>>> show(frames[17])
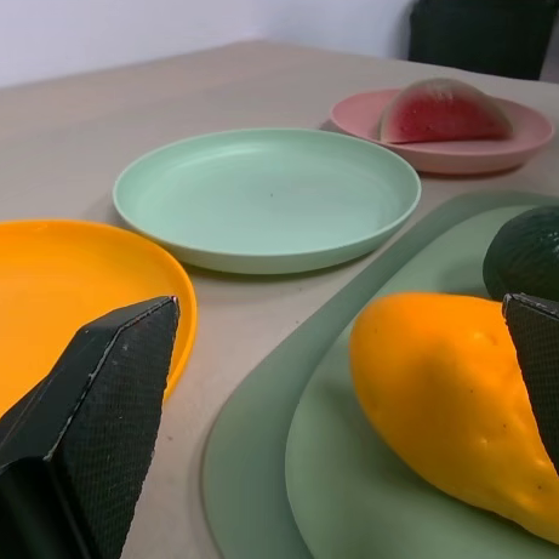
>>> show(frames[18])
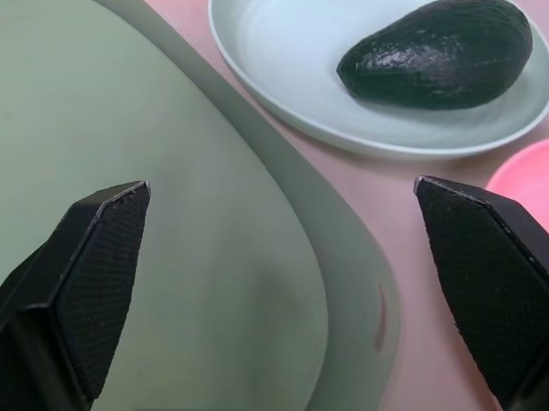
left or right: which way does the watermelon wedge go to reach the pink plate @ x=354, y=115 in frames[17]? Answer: left
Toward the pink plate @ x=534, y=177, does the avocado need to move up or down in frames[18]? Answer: down
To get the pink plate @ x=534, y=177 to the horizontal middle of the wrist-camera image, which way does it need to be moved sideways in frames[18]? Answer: left
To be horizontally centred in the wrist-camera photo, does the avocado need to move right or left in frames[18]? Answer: left
